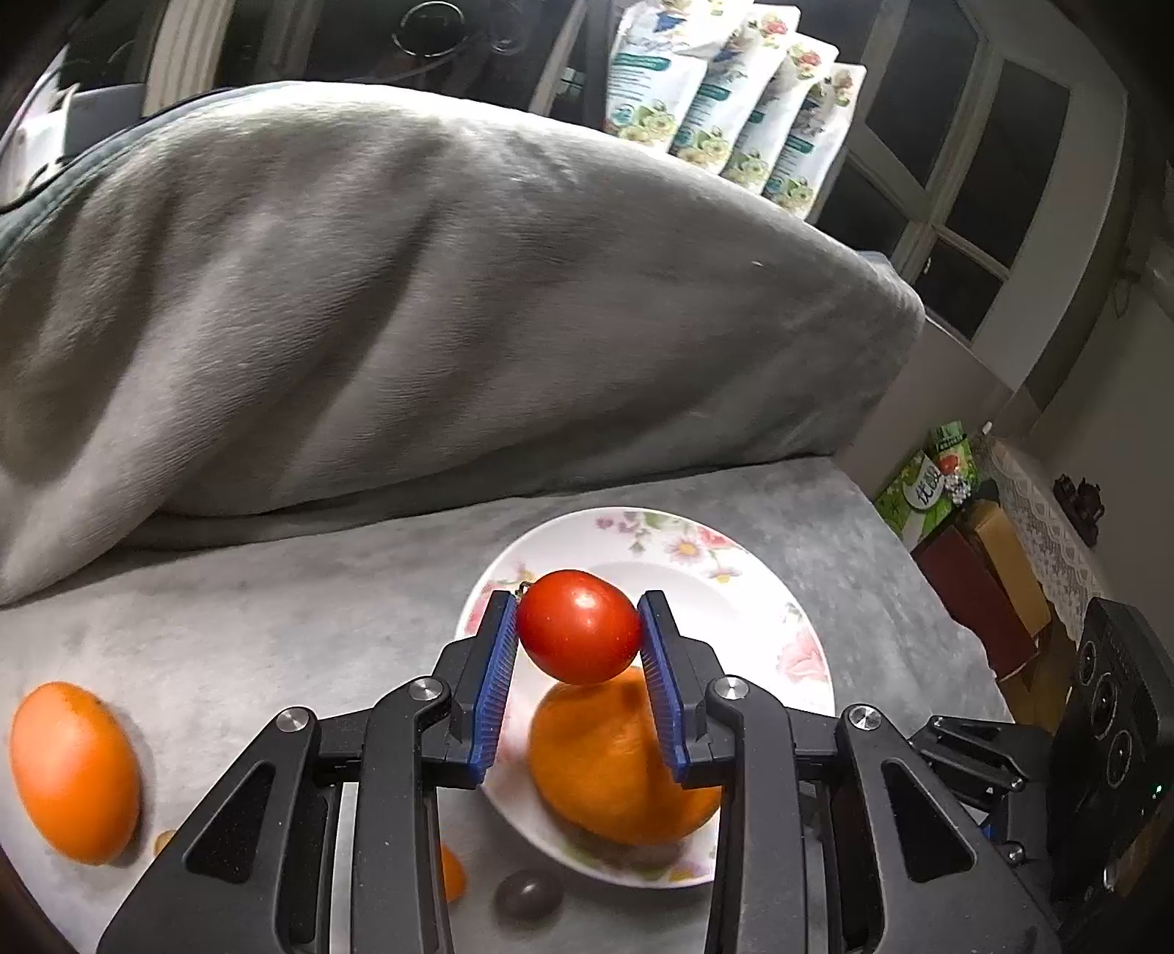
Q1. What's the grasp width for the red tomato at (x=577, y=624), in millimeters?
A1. 33 millimeters

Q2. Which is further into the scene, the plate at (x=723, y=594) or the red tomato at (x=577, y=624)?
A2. the plate

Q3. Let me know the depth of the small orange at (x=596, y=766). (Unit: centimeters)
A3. 10.9 centimeters

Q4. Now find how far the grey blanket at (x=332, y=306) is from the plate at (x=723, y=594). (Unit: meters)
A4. 0.223 meters

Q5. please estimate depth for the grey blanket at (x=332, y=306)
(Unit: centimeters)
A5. 12.8 centimeters

